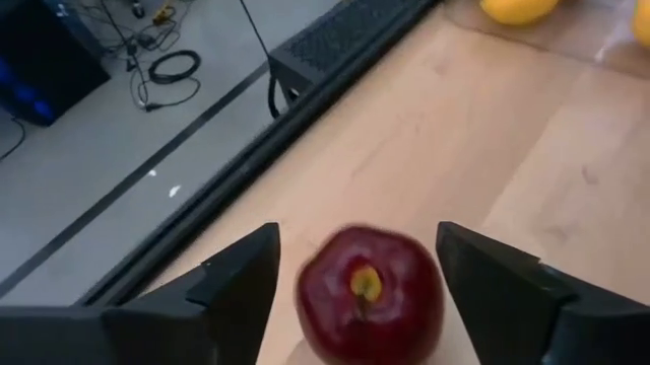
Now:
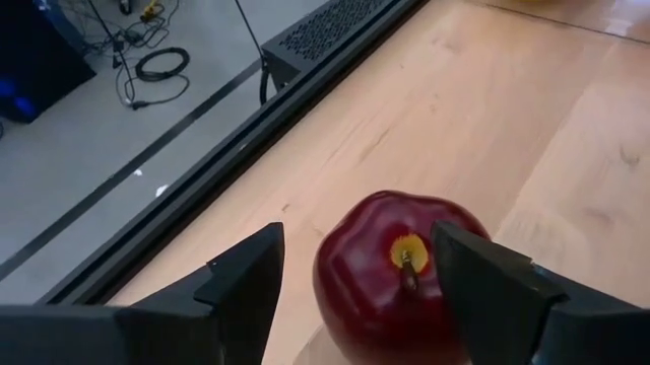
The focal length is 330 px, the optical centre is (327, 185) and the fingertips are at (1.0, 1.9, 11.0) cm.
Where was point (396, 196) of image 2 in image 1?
[365, 227]
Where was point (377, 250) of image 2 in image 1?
[342, 278]
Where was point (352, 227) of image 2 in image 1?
[326, 255]
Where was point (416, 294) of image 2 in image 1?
[369, 316]
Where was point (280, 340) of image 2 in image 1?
[274, 342]
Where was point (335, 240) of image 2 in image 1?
[312, 267]
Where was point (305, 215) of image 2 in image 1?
[300, 229]
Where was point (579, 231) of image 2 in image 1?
[539, 245]
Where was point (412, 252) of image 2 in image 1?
[368, 283]
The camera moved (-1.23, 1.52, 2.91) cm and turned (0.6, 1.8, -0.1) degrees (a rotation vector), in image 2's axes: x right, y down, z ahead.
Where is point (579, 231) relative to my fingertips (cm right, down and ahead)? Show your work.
Match in image 1: (539, 245)
Lens distortion: small
Corrected for the turn = (539, 245) rotated by (-0.6, -1.8, 0.1) degrees = (525, 248)
Shift in x = 525 - 579 = -54 px
Pixels from centre = 525 - 327 = 198 px
Depth = (focal length × move right - pixels from centre × move ahead) / shift = (330 × (-1.23) - 198 × 2.91) / (-54) = (-405.9 - 576.18) / (-54) = -982.08 / (-54) = 18.2 cm
Right of the camera ≈ 14.1 cm
Down from the camera ≈ 2.6 cm
From the fingertips = (right, down, depth) - fingertips = (14.1, 2.6, 18.2) - (1.0, 1.9, 11.0) = (13.1, 0.7, 7.2) cm
Between the fingers? no
